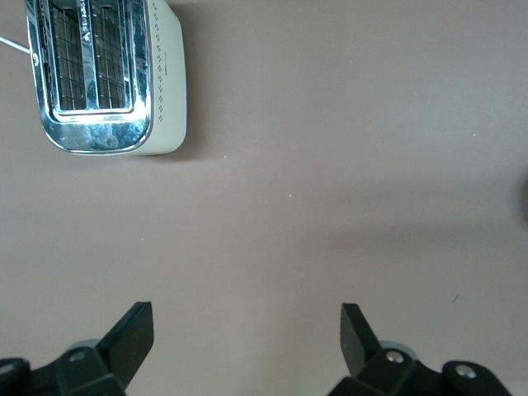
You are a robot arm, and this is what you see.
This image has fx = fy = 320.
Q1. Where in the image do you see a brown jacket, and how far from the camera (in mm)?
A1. I can't tell, because I don't see any brown jacket.

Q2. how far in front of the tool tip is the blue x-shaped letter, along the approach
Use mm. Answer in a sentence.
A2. I can't see the blue x-shaped letter here.

Q3. How far is the toaster seen at column 103, row 74 from the fingertips, broken down into sideways, up-down and forward-back, in mm? Reply in plain English.
A3. To get to the toaster seen at column 103, row 74: 206 millimetres to the left, 207 millimetres up and 275 millimetres forward.

